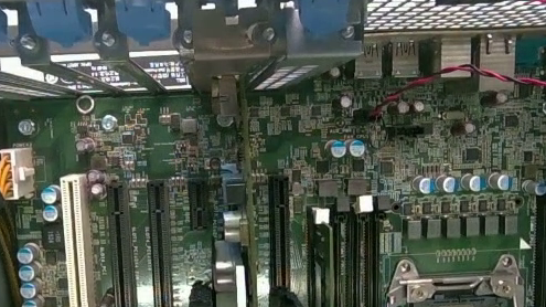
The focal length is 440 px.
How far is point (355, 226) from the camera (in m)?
0.223
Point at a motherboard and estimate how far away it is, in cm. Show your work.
Location: (389, 216)
Opposite edges: (21, 266), (535, 210)
Size in the image = √((535 - 21)² + (266 - 210)²) = 517 px
Real size ≈ 27.1 cm
Depth = focal length · real size / size in the image = 440 · 27.1 / 517 = 23.1 cm
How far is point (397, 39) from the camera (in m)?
0.195
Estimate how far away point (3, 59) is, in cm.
12.2
